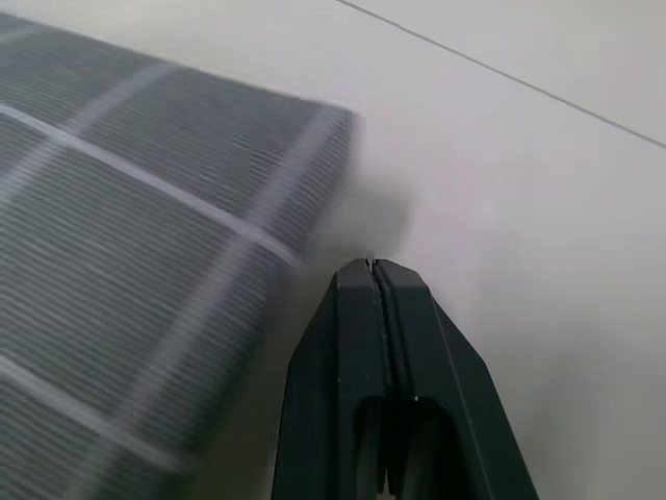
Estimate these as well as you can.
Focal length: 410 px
In terms of distance from the camera, does the spot at 522,255 exceed the spot at 22,192? yep
In terms of distance from the camera, does the spot at 247,366 exceed the spot at 395,198? nope
In terms of distance from the camera, does the spot at 65,257 exceed the spot at 73,61? nope
Work out how far the spot at 73,61 is from the spot at 65,257. Say it as you would aloud. fifty-six millimetres
Is the spot at 150,345 out past 30 millimetres from the camera? yep
